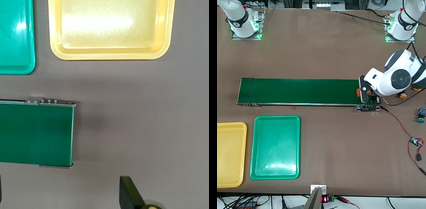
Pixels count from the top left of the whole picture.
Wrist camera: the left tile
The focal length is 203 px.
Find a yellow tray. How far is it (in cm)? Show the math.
Pixel: (113, 20)
Endpoints: (49, 20), (172, 20)
Apparent span = 172 - 49 = 123 px
Physical span ~ 26.6 cm
Depth = focal length * physical span / apparent span = 203 * 26.6 / 123 = 43.9 cm
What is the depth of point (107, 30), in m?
0.462
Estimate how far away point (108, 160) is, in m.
0.556
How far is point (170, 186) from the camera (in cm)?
57.2
